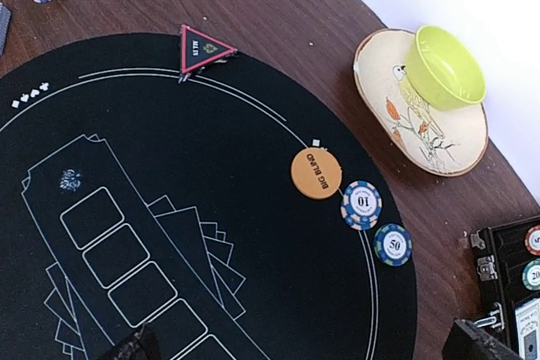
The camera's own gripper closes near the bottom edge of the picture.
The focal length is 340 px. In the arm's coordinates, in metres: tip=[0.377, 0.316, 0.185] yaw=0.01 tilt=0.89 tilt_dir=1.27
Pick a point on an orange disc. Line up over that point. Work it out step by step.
Orange disc: at (317, 174)
Going straight down, the gripper lands at: (228, 324)
Gap right in the image ≈ 0.072 m
Gap up in the image ≈ 0.131 m
Image right, in the arm's axes = (cos(yaw), sin(yaw)) = (cos(0.01), sin(0.01)) = (1.000, 0.010)
Image up, in the arm's axes = (-sin(yaw), cos(yaw)) = (-0.010, 1.000)
Move = gap right × image right + gap up × image up = 0.072 × (1.000, 0.010) + 0.131 × (-0.010, 1.000) = (0.071, 0.132) m
New position = tip + move = (0.377, 0.316) + (0.071, 0.132) = (0.448, 0.448) m
Length of the move = √(0.071² + 0.132²) = 0.150 m
Lined up before the move (within 0.02 m)? 0.150 ≥ 0.02, so no
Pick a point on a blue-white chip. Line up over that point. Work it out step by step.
Blue-white chip: at (392, 240)
Going straight down, the gripper lands at: (228, 324)
Gap right in the image ≈ 0.148 m
Gap up in the image ≈ 0.075 m
Image right, in the arm's axes = (cos(yaw), sin(yaw)) = (cos(0.01), sin(0.01)) = (1.000, 0.010)
Image up, in the arm's axes = (-sin(yaw), cos(yaw)) = (-0.010, 1.000)
Move = gap right × image right + gap up × image up = 0.148 × (1.000, 0.010) + 0.075 × (-0.010, 1.000) = (0.147, 0.076) m
New position = tip + move = (0.377, 0.316) + (0.147, 0.076) = (0.524, 0.392) m
Length of the move = √(0.147² + 0.076²) = 0.165 m
Lined up before the move (within 0.02 m)? 0.165 ≥ 0.02, so no
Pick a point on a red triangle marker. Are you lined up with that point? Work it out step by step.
Red triangle marker: at (201, 50)
Going straight down, the gripper lands at: (228, 324)
Gap right in the image ≈ -0.047 m
Gap up in the image ≈ 0.238 m
Image right, in the arm's axes = (cos(yaw), sin(yaw)) = (cos(0.01), sin(0.01)) = (1.000, 0.010)
Image up, in the arm's axes = (-sin(yaw), cos(yaw)) = (-0.010, 1.000)
Move = gap right × image right + gap up × image up = -0.047 × (1.000, 0.010) + 0.238 × (-0.010, 1.000) = (-0.049, 0.238) m
New position = tip + move = (0.377, 0.316) + (-0.049, 0.238) = (0.328, 0.554) m
Length of the move = √((-0.049)² + 0.238²) = 0.243 m
Lined up (within 0.02 m)? 0.243 ≥ 0.02, so no
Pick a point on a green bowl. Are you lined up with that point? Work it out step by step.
Green bowl: at (446, 55)
Going straight down, the gripper lands at: (228, 324)
Gap right in the image ≈ 0.244 m
Gap up in the image ≈ 0.304 m
Image right, in the arm's axes = (cos(yaw), sin(yaw)) = (cos(0.01), sin(0.01)) = (1.000, 0.010)
Image up, in the arm's axes = (-sin(yaw), cos(yaw)) = (-0.010, 1.000)
Move = gap right × image right + gap up × image up = 0.244 × (1.000, 0.010) + 0.304 × (-0.010, 1.000) = (0.241, 0.306) m
New position = tip + move = (0.377, 0.316) + (0.241, 0.306) = (0.618, 0.622) m
Length of the move = √(0.241² + 0.306²) = 0.390 m
Lined up (within 0.02 m)? 0.390 ≥ 0.02, so no
